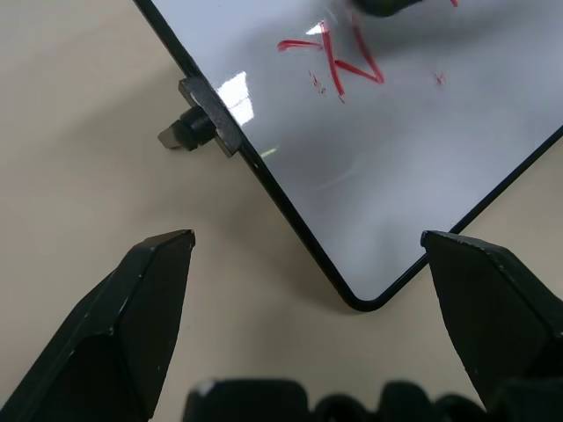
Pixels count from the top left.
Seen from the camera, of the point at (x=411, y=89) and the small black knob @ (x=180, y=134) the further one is the point at (x=411, y=89).
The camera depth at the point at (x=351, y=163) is 6.0 inches.
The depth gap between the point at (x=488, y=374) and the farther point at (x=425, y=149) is 3.5 inches.
